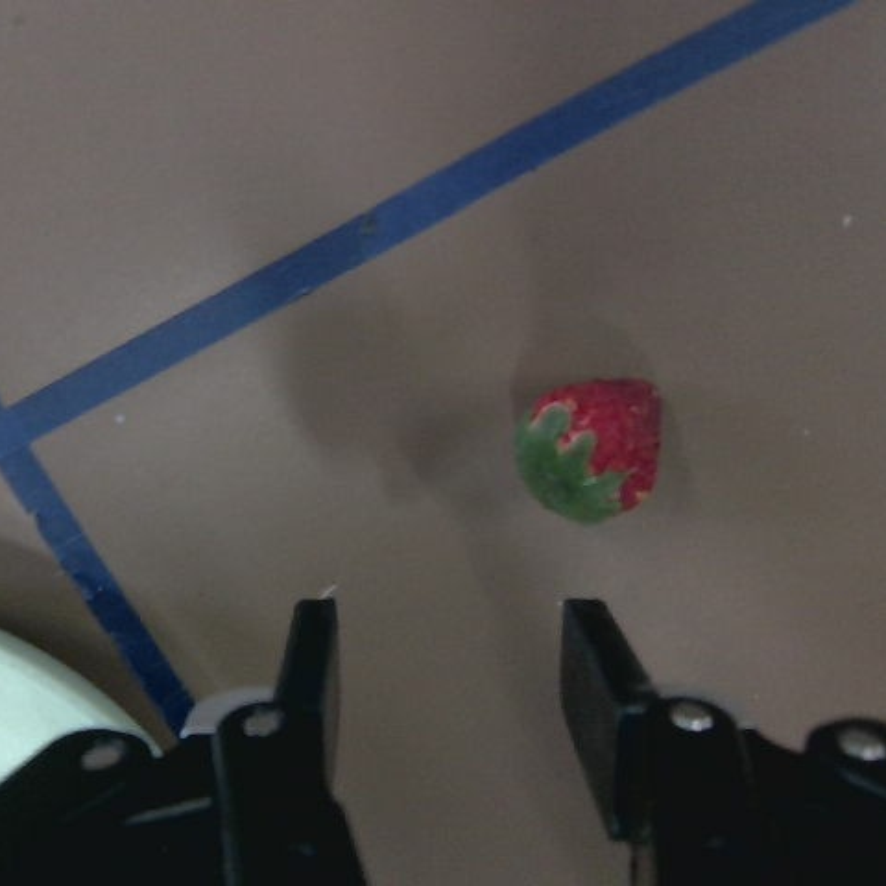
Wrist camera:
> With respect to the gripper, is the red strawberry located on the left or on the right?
Right.
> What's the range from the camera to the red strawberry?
About 18.0 centimeters.
